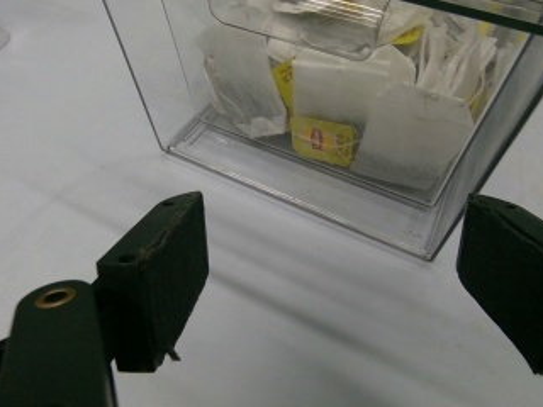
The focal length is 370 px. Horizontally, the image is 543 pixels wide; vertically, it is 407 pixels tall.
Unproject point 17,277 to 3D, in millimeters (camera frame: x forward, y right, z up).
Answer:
(175, -114, -33)

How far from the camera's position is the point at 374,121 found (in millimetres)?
155

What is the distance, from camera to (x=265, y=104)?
185mm

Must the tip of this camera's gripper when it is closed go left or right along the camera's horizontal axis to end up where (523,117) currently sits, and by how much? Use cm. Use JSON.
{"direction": "right", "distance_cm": 5.0}

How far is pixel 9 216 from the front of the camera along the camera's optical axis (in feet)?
0.641

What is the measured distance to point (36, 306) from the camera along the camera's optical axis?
0.064m

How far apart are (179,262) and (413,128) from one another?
0.113 m

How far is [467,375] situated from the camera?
0.136 metres

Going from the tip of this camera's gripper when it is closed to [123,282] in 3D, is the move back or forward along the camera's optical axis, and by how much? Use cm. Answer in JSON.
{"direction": "back", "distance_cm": 4.4}

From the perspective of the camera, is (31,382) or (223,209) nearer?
(31,382)

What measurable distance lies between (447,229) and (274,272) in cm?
7.7

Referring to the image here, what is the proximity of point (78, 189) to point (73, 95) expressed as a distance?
0.083 m

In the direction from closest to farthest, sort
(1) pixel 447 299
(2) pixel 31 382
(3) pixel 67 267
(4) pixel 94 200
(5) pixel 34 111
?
(2) pixel 31 382 → (1) pixel 447 299 → (3) pixel 67 267 → (4) pixel 94 200 → (5) pixel 34 111

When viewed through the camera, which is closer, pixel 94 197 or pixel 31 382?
pixel 31 382

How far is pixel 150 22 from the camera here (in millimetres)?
163

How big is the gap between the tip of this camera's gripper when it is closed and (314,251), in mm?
64

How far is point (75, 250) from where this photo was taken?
7.14 inches

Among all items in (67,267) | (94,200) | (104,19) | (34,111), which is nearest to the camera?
(67,267)

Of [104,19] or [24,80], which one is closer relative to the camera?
[24,80]

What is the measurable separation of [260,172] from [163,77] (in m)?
0.067

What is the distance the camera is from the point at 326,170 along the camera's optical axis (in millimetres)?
196

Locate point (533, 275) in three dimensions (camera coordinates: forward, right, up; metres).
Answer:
(0.068, 0.051, -0.014)

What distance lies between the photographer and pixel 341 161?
186 millimetres

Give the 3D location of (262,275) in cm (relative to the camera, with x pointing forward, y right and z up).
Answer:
(16.8, -0.4, -3.3)

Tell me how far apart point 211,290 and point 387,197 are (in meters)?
0.099

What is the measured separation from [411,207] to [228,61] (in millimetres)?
116

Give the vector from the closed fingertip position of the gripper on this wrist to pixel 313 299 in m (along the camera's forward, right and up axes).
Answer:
(0.049, 0.000, -0.035)
